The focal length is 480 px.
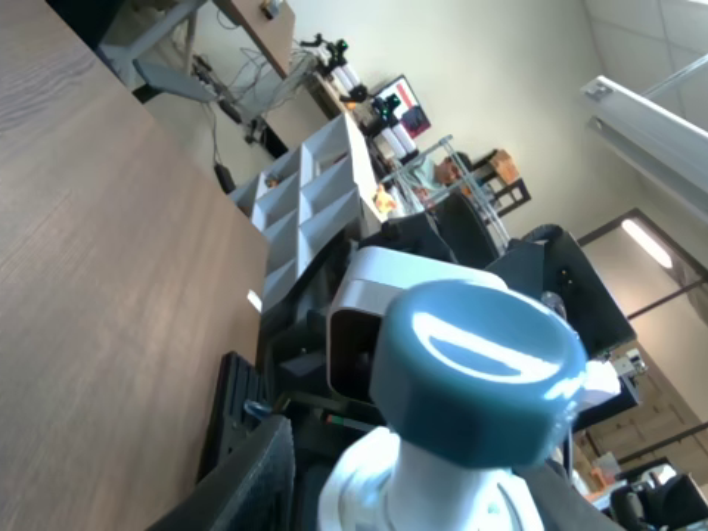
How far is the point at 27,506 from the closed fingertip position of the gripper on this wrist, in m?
0.36

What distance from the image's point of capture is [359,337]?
128 millimetres

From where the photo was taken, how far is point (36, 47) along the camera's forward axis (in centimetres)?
61.9

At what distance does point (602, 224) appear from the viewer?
4.93 meters

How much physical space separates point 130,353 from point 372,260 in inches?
17.28

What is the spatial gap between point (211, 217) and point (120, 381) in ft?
1.27

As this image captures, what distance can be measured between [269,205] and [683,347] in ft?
12.47

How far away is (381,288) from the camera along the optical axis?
120 mm

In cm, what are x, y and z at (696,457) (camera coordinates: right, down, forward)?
(264.7, 148.4, 356.3)

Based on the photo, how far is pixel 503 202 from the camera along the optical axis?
458.3 cm

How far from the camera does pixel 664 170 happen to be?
3.43 meters

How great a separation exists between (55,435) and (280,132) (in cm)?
345.4

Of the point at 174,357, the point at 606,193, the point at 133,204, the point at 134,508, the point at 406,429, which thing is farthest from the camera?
the point at 606,193

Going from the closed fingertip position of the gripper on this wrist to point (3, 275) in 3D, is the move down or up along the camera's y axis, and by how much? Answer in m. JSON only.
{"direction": "up", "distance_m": 0.028}

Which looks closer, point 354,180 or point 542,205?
point 354,180

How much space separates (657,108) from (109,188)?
385.2cm

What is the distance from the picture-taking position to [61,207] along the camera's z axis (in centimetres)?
51.3

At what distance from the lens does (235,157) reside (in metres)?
2.90

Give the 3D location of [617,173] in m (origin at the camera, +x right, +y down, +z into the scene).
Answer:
(2.591, -0.906, 4.600)

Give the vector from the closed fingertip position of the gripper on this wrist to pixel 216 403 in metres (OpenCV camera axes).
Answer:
(-0.163, 0.124, 0.464)

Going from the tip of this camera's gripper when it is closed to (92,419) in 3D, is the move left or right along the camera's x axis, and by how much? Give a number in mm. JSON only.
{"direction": "left", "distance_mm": 227}

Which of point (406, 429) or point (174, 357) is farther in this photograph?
point (174, 357)

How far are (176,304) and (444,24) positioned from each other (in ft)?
12.51

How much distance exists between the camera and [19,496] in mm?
335

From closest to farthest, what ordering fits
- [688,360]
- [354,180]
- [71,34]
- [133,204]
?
[133,204]
[71,34]
[354,180]
[688,360]

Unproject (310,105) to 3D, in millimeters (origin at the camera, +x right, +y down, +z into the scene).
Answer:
(-321, -1200, 3604)
